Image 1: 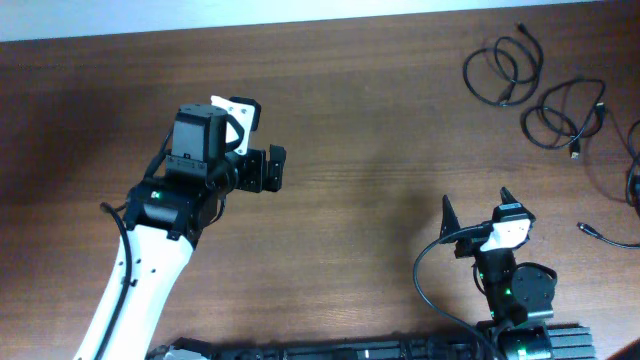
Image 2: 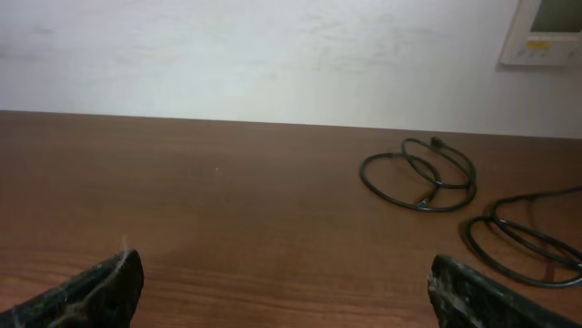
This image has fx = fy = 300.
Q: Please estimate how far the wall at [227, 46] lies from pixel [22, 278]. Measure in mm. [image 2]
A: 457
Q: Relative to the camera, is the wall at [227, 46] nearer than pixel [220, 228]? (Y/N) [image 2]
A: N
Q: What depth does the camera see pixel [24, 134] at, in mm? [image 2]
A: 569
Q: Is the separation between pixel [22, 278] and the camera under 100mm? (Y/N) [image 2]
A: N
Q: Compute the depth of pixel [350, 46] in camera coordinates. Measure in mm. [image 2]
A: 545
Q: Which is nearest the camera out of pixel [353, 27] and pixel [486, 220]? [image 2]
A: pixel [486, 220]
